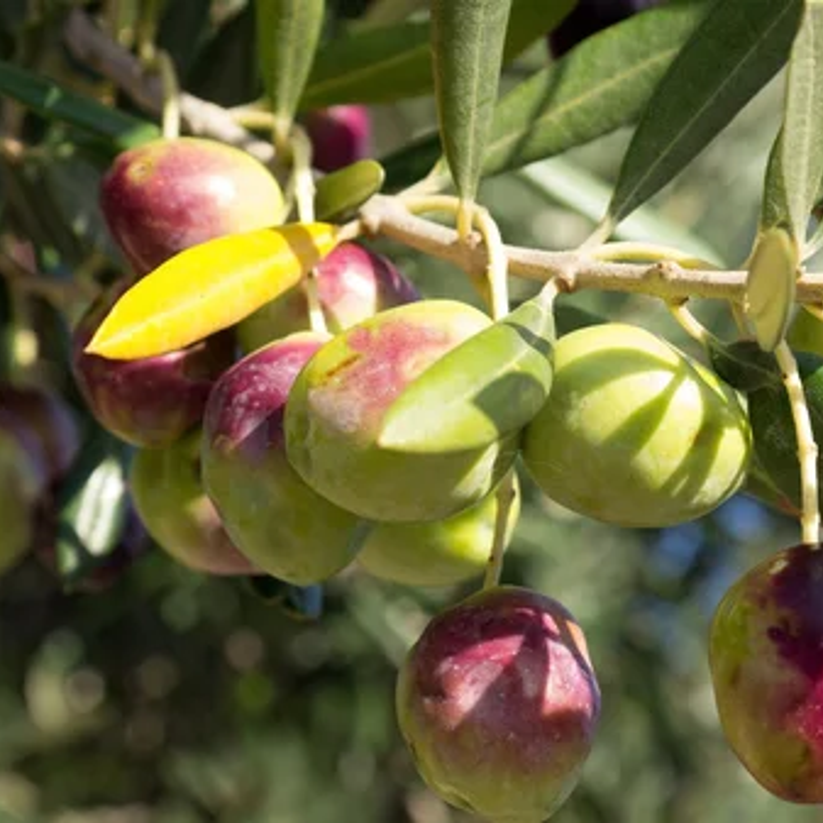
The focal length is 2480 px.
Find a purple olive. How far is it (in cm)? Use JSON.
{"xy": [816, 670], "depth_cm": 23.4}
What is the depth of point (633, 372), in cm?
23.2
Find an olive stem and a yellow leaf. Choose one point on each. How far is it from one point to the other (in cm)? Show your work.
Olive stem: pixel (804, 450), depth ≈ 24.1 cm
Yellow leaf: pixel (208, 289), depth ≈ 24.2 cm
Offset across the image ≈ 6.0 cm
Depth offset = 24.2 - 24.1 = 0.1 cm
Total distance = √(offset across the image² + depth offset²) = √(6.0² + 0.1²) = 6.0 cm
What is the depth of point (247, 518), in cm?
24.4
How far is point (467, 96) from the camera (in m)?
0.259
